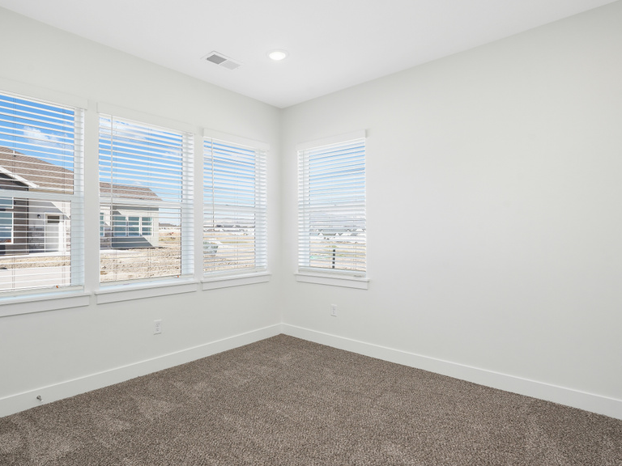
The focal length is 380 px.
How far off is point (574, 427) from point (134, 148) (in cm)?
377

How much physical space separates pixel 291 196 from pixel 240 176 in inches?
25.9

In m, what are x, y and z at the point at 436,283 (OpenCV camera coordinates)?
(1.09, 0.44, 3.41)

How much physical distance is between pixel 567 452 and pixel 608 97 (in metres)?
2.24

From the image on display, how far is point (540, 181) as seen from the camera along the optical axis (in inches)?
115

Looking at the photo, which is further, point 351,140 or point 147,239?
point 351,140

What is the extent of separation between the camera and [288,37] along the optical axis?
9.50 feet

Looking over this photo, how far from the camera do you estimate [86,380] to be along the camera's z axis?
275 cm

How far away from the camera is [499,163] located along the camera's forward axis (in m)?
3.11

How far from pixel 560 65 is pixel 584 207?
1026mm

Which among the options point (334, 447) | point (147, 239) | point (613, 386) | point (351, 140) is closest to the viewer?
point (334, 447)

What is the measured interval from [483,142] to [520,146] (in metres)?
0.27

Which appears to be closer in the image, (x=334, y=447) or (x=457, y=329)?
(x=334, y=447)

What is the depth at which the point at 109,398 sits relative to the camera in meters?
2.67

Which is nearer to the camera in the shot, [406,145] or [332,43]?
[332,43]

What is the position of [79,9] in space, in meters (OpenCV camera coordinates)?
(-1.56, -1.51, 2.43)

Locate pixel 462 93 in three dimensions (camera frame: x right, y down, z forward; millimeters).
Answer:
(1249, -1169, 3272)

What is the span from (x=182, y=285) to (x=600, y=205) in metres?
3.31

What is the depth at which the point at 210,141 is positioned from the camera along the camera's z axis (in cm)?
379

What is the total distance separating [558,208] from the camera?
287 cm

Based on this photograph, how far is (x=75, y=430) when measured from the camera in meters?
2.22

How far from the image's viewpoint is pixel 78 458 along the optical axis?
6.38 ft

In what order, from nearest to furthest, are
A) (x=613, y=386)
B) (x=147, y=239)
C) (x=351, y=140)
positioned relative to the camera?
(x=613, y=386) → (x=147, y=239) → (x=351, y=140)
